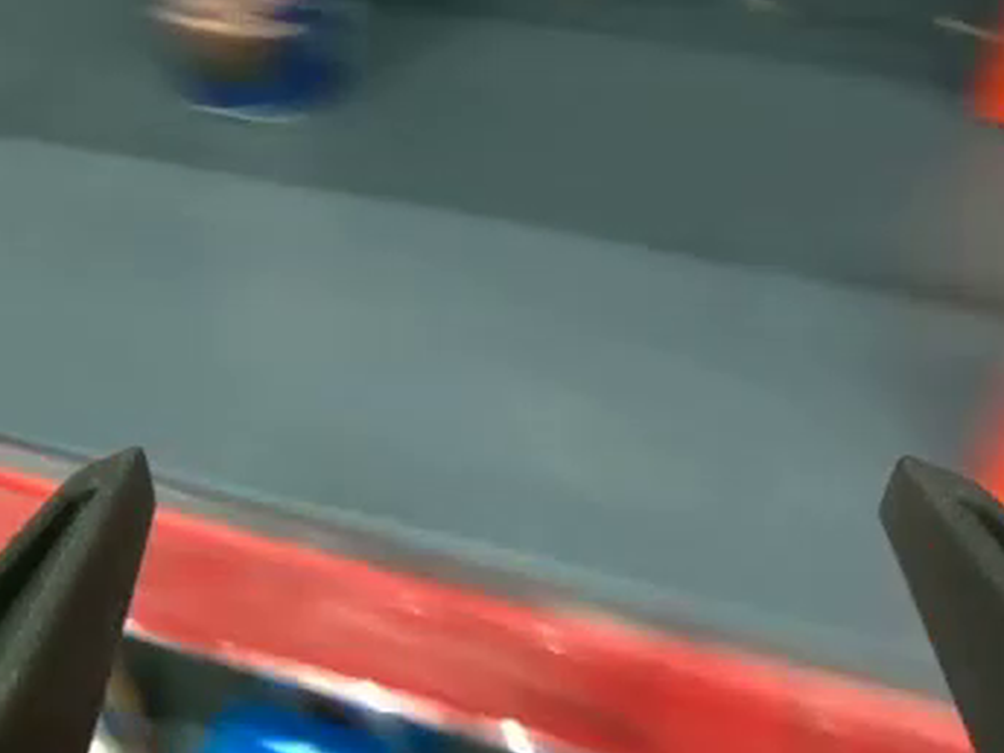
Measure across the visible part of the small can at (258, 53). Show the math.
True size ≈ 7.3 cm
Edge pixels: (176, 53), (354, 53)
Size in pixels = 354 - 176 = 178 px
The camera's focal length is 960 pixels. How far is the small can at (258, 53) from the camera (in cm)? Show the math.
Depth = focal length × true size / size in pixels = 960 × 7.3 / 178 = 39.4 cm
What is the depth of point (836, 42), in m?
0.401
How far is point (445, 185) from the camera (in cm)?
35.3
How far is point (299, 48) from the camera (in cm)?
37.6
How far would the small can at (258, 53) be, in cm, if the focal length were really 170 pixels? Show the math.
Depth = focal length × true size / size in pixels = 170 × 7.3 / 178 = 7.0 cm
